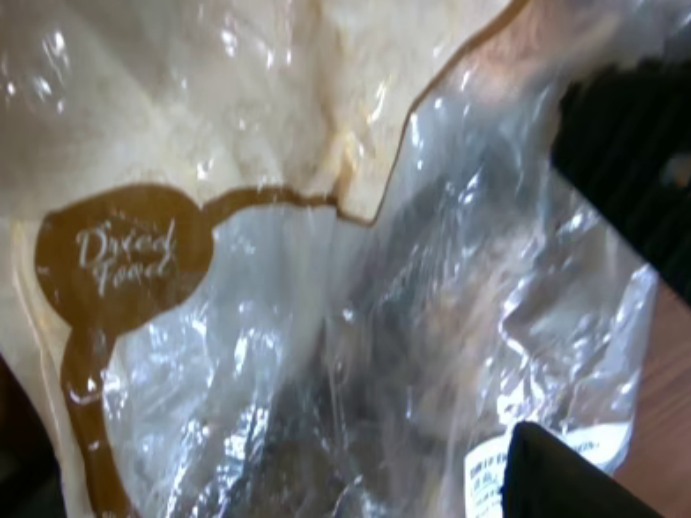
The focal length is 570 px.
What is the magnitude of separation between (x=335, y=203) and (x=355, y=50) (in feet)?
0.081

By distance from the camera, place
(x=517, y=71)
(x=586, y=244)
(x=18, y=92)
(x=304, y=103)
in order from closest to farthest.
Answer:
(x=18, y=92) → (x=304, y=103) → (x=517, y=71) → (x=586, y=244)

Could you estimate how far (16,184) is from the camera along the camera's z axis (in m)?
0.069

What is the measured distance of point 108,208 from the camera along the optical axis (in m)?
0.075

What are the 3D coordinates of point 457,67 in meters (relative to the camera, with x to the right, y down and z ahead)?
(0.019, -0.033, 0.102)

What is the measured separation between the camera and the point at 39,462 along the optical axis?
8.2 centimetres

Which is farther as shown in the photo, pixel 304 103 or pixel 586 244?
pixel 586 244

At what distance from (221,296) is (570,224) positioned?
0.086 m

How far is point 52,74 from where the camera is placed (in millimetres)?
66

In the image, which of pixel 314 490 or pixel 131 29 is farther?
pixel 314 490

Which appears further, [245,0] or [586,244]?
[586,244]

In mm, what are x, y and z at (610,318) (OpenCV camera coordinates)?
(74, 17, 169)

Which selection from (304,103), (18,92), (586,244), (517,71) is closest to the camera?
(18,92)

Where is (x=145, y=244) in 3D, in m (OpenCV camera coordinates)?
(-0.029, -0.002, 0.080)

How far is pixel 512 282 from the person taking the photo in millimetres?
132

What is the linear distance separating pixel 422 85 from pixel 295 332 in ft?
0.159

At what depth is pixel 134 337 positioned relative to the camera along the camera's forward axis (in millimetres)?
84

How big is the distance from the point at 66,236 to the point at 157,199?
0.043ft

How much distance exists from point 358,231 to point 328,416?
39mm

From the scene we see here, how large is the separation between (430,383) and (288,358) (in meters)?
0.038

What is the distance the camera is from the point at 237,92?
80 millimetres

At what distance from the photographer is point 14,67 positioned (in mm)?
64

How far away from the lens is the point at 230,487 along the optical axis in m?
0.106
